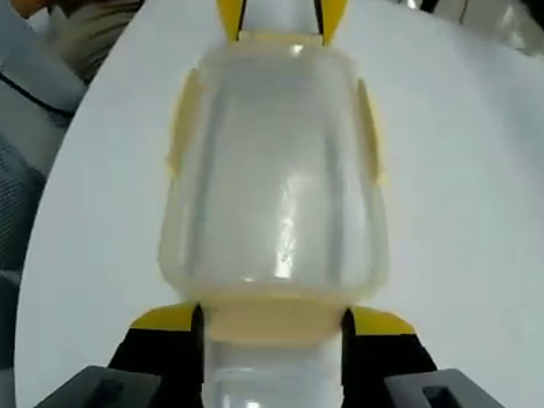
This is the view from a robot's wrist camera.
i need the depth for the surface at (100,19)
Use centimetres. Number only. 48.3
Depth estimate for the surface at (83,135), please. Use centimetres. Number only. 22.9
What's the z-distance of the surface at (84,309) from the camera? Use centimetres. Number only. 17.8
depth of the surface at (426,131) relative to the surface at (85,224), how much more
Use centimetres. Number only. 5.3
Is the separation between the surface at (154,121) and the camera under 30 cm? yes
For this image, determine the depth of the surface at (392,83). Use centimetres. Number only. 27.3
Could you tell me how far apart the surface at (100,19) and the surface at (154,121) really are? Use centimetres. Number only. 51.0
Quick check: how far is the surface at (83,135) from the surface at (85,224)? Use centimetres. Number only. 9.1
